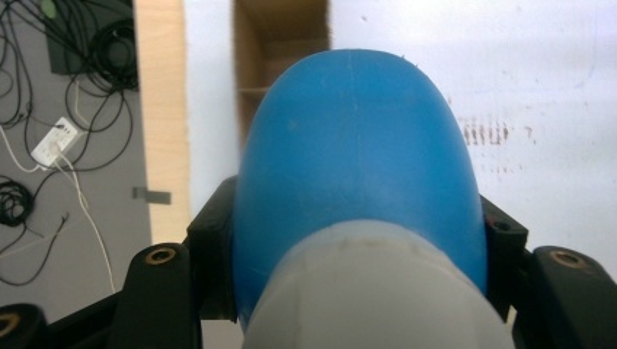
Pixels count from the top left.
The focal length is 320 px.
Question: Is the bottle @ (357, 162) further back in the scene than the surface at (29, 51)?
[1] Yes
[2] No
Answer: 2

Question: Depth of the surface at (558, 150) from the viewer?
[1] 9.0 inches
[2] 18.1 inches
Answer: 2

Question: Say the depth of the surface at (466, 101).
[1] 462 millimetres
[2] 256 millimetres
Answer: 1

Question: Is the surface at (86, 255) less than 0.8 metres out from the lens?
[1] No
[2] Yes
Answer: 1

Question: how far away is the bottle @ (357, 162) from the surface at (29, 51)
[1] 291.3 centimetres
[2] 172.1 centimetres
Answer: 2

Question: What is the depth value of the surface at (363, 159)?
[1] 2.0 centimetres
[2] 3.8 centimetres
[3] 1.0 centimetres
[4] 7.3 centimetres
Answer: 4

